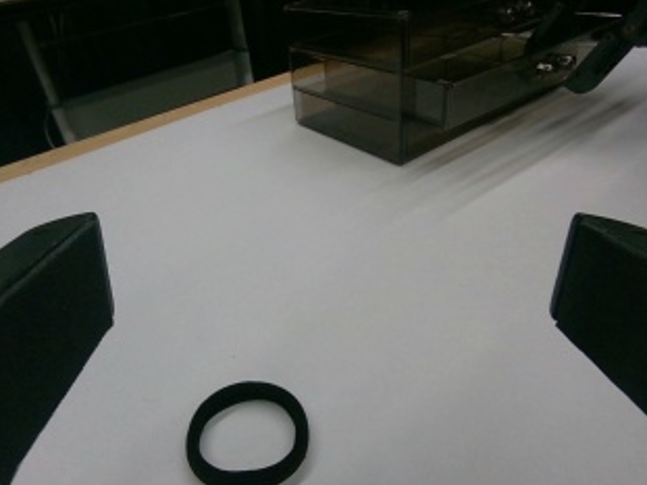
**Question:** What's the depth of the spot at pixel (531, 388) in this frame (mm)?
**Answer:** 184

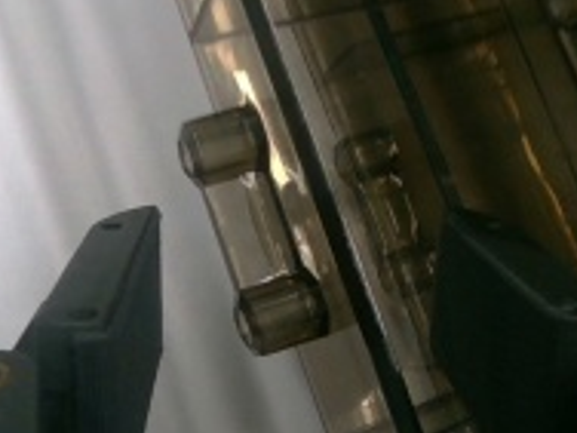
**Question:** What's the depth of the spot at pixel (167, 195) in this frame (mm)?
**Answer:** 146

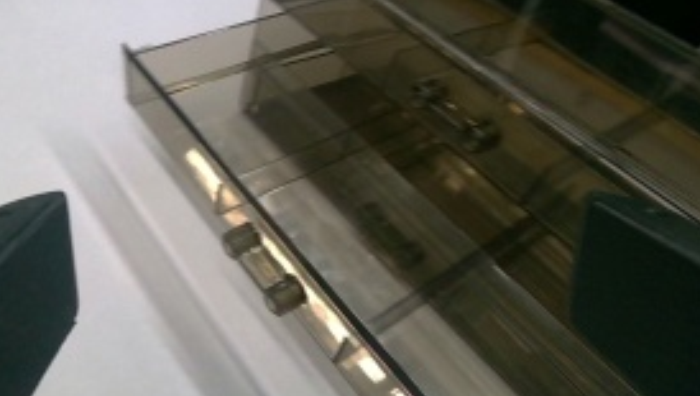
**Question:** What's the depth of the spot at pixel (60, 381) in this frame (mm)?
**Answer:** 179

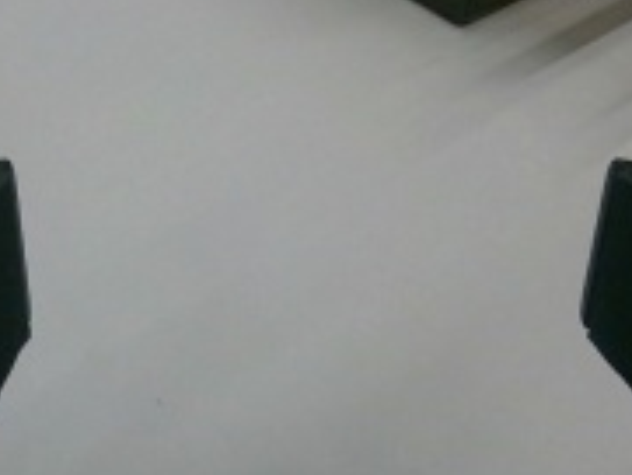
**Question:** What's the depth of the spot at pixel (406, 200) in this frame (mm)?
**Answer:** 241

